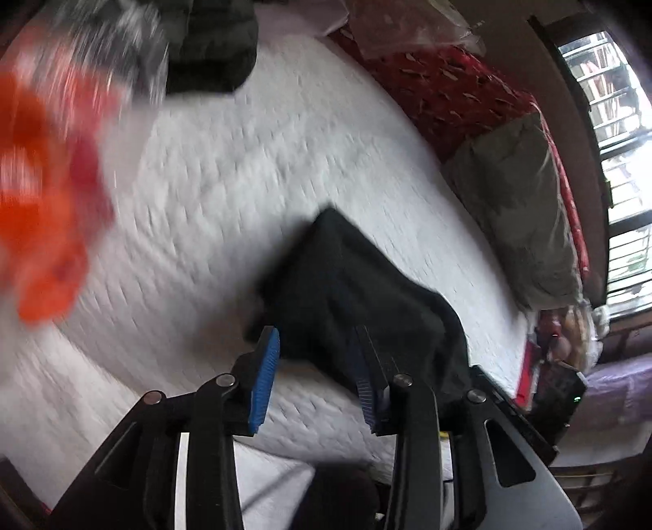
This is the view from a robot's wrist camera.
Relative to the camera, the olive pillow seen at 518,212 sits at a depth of 41.7 cm.
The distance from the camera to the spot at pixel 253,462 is 21.7 cm.
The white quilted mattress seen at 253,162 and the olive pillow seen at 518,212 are 55.0 cm apart.
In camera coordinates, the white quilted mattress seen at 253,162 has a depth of 21.8 cm.
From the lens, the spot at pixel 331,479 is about 25.9 cm away.
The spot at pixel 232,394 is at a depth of 6.8 cm.
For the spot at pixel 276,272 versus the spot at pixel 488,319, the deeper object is the spot at pixel 488,319.
